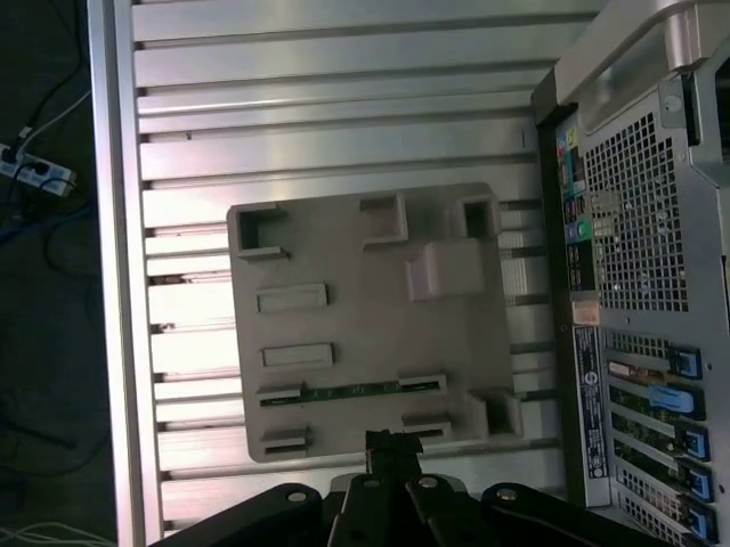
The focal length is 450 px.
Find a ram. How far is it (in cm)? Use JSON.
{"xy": [343, 391], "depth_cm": 35.6}
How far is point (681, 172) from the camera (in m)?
0.226
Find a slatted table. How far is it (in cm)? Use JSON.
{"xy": [343, 92], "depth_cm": 37.7}
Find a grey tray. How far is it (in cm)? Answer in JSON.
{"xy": [365, 286], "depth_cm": 36.2}
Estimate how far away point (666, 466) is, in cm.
28.0
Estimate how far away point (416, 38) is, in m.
0.378
